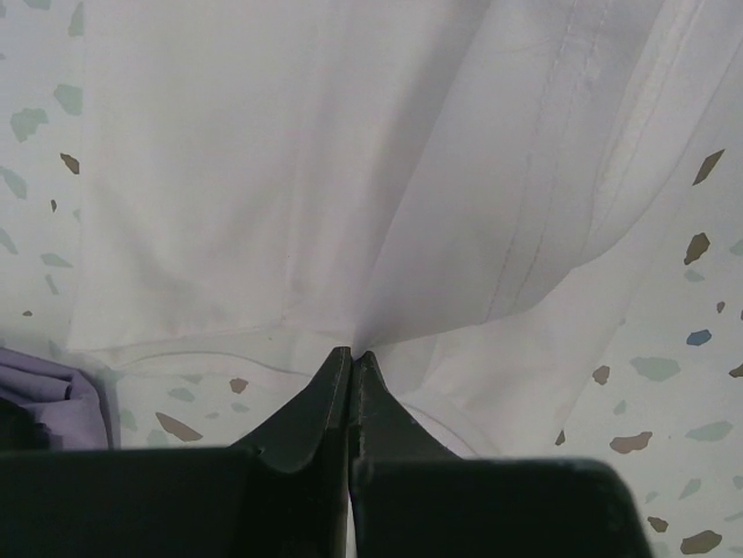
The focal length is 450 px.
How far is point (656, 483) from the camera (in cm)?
22.7
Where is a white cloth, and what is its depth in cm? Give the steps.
Position in the image: (316, 174)
Edge pixels: (83, 227), (666, 227)
Apparent size = 666 − 83 = 583 px
Real size ≈ 25.0 cm
Depth = focal length × real size / apparent size = 450 × 25.0 / 583 = 19.3 cm
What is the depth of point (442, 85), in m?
0.166
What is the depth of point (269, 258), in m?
0.201
